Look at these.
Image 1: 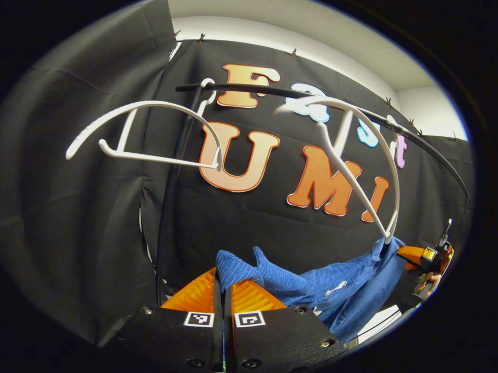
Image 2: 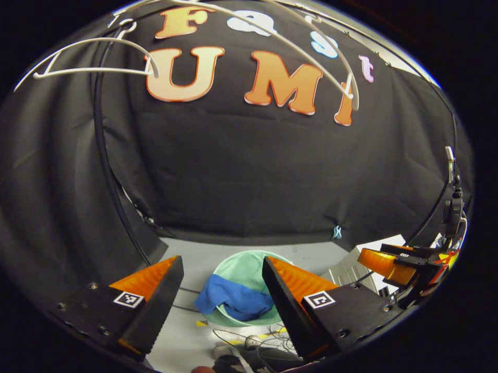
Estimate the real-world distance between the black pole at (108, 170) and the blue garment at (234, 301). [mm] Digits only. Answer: 662
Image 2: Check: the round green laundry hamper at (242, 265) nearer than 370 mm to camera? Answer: no
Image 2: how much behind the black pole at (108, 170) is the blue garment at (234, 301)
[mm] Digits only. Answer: 276
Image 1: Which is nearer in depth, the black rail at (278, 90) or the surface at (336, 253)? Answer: black rail at (278, 90)
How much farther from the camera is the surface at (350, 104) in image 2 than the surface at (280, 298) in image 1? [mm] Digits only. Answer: 563
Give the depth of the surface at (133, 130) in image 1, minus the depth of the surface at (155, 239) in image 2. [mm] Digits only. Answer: -403
